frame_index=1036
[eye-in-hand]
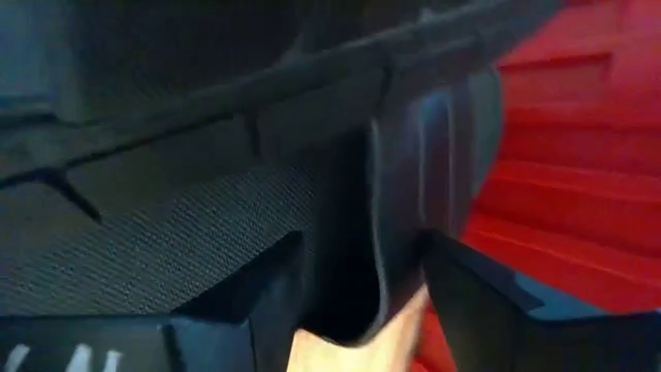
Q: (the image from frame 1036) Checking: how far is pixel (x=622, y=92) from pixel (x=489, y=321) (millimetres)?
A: 182 millimetres
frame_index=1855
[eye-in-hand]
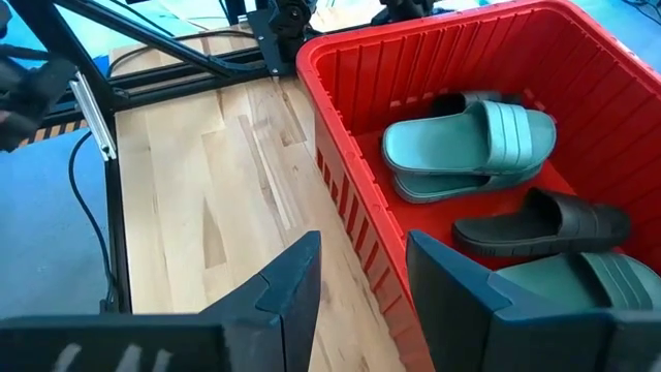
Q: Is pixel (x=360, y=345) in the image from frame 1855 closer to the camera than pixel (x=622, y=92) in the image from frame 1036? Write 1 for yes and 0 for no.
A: 0
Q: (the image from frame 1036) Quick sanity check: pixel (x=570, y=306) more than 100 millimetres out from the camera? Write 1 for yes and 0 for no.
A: 0
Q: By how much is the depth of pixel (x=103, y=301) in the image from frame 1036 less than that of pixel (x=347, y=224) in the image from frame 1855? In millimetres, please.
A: 399 millimetres
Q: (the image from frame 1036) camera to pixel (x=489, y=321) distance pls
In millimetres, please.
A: 69 millimetres
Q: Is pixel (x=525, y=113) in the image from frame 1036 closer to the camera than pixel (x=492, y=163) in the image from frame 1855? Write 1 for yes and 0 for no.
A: 1
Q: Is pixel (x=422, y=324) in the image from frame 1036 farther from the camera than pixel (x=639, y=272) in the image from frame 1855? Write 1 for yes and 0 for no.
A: 0
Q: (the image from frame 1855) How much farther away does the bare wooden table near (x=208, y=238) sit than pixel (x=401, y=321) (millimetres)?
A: 178 millimetres
